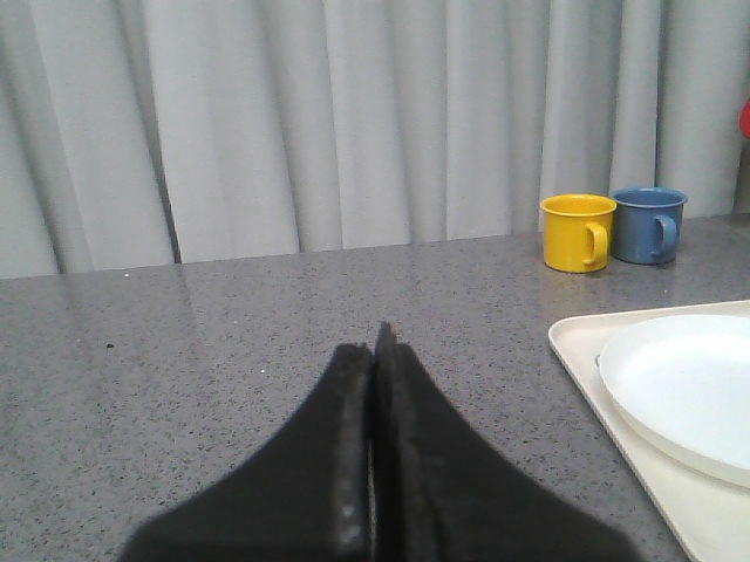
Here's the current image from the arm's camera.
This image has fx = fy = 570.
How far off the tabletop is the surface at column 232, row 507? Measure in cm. 20.9
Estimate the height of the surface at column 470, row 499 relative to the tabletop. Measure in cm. 20.5
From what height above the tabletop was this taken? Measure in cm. 25.4
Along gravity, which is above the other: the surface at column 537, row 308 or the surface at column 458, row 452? surface at column 458, row 452
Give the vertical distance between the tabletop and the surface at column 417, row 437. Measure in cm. 20.2
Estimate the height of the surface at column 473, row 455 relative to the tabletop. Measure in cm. 20.1
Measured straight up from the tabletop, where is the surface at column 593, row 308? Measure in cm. 0.0
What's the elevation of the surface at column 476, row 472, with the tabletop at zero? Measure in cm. 20.3
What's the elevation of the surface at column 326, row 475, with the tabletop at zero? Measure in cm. 20.6
